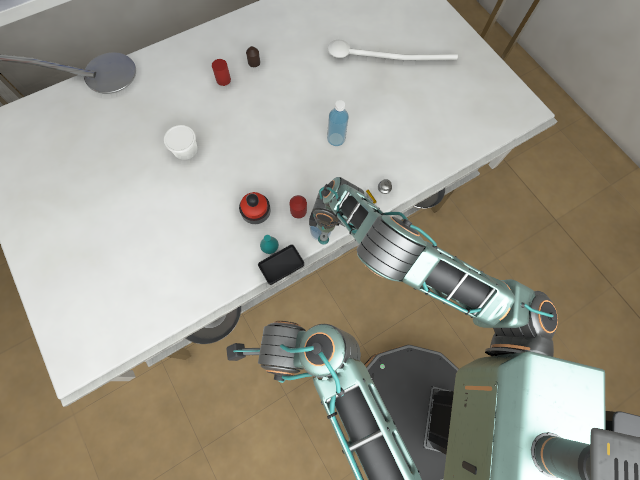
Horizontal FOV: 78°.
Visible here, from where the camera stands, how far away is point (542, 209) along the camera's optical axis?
2311 millimetres

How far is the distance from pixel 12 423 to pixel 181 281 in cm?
139.8

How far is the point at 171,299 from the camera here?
3.969ft

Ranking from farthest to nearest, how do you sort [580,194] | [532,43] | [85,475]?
[532,43] > [580,194] > [85,475]

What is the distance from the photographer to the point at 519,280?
85.13 inches

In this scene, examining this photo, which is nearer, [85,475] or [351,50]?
[351,50]

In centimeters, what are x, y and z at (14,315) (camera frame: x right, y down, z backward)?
(-156.1, 38.6, -202.2)

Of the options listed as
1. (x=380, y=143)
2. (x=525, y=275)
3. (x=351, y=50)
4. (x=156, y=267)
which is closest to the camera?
(x=156, y=267)

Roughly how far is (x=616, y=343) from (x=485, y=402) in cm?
179.9

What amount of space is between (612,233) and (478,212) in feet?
2.532

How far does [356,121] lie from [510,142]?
1.867 feet

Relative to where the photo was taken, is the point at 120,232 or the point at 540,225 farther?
the point at 540,225

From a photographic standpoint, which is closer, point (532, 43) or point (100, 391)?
point (100, 391)

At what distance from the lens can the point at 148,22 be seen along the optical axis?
92.70 inches

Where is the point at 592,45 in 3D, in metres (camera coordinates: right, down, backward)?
(1.593, -1.137, -2.312)

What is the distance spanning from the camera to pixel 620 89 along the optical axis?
2297 mm

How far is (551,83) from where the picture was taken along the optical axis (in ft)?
8.609

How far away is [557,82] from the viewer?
2621 mm

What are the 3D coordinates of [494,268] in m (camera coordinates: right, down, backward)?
(0.962, 0.157, -2.181)

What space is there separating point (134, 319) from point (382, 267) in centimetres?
86.4

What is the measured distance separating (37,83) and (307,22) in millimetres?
1742

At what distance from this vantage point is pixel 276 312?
81.32 inches

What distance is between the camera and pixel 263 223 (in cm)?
130.2
